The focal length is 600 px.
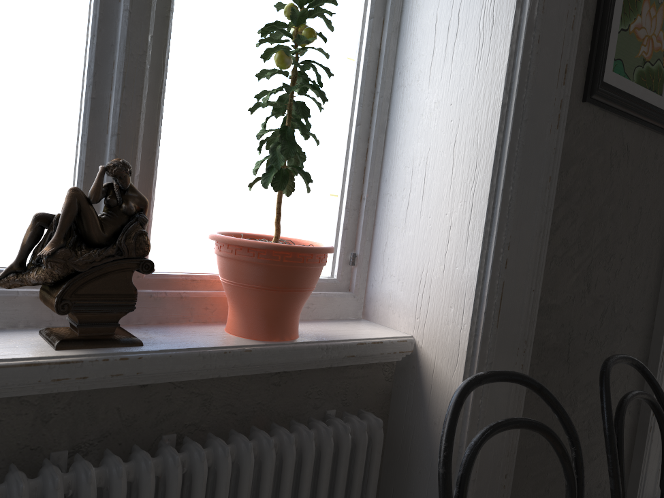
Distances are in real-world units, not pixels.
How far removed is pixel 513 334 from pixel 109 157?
962 mm

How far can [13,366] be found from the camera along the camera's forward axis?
94cm

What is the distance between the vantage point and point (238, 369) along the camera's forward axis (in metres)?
1.20

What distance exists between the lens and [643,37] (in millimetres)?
1638

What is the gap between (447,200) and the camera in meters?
1.42

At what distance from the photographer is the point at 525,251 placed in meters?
1.39

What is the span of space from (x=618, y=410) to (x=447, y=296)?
48 centimetres

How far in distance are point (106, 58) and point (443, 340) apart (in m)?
0.93

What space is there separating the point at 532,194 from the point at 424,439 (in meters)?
0.63

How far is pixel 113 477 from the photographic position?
3.34 ft

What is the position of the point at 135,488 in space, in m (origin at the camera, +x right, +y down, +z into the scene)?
(-0.34, 0.42, 1.07)

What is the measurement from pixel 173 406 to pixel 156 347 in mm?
142

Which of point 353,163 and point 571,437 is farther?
point 353,163

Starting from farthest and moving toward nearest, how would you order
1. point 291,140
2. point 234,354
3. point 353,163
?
point 353,163
point 291,140
point 234,354

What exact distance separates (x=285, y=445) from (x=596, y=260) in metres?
1.01

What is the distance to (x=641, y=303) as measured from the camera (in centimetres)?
186

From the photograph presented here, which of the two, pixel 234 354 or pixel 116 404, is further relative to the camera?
pixel 234 354

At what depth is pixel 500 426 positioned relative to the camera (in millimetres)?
1115

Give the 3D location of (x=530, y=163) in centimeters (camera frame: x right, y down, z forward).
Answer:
(45, -20, 136)

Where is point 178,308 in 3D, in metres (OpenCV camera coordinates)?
(-0.33, 0.13, 1.31)

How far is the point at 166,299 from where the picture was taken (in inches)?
51.0

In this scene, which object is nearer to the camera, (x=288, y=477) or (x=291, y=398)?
(x=288, y=477)

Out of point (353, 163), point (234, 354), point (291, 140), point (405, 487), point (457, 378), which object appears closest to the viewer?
point (234, 354)
